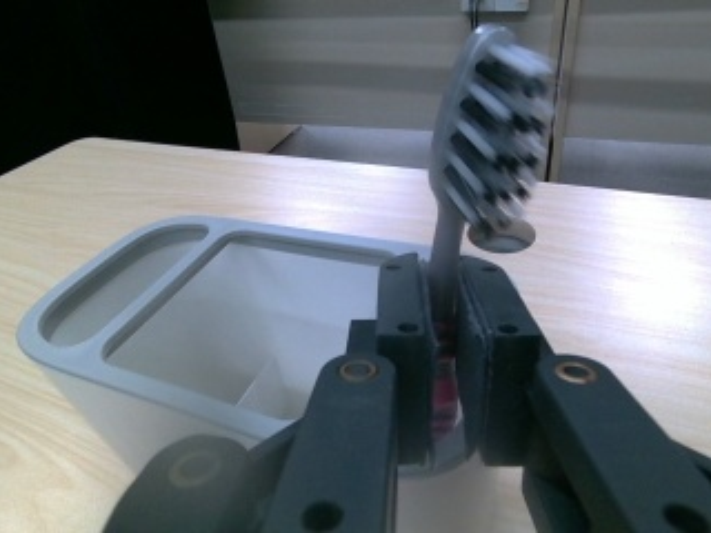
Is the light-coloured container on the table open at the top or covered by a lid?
It is open at the top, with no lid on it.
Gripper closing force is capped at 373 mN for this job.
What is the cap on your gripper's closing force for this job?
The closing force is capped at 373 mN.
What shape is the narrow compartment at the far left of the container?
It is a long, narrow slot with rounded ends.
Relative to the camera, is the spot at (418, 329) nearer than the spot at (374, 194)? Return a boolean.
True
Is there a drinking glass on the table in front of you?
No, there isn't.
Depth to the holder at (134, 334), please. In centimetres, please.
15.7
